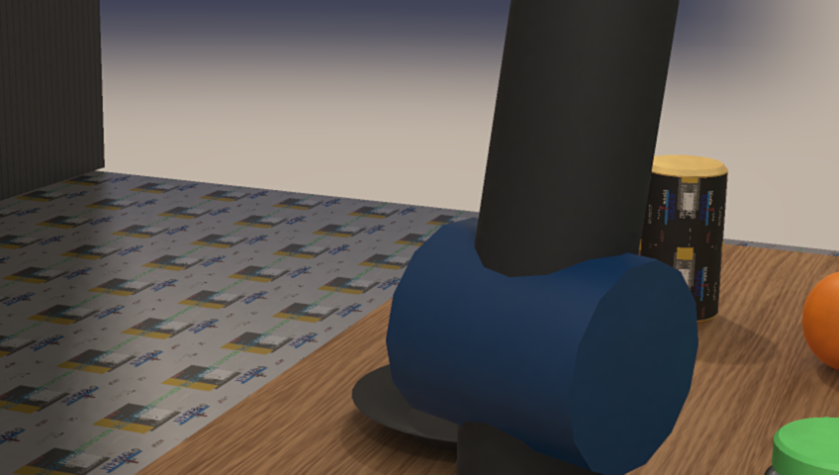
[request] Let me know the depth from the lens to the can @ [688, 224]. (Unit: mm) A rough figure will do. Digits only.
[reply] 1154
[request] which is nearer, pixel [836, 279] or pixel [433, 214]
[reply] pixel [836, 279]
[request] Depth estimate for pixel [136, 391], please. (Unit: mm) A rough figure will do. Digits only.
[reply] 3692
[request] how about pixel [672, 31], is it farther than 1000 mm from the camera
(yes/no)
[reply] No.
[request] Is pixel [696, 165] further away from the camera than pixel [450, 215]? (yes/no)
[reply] No.
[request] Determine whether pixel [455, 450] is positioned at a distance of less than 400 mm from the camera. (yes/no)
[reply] No.
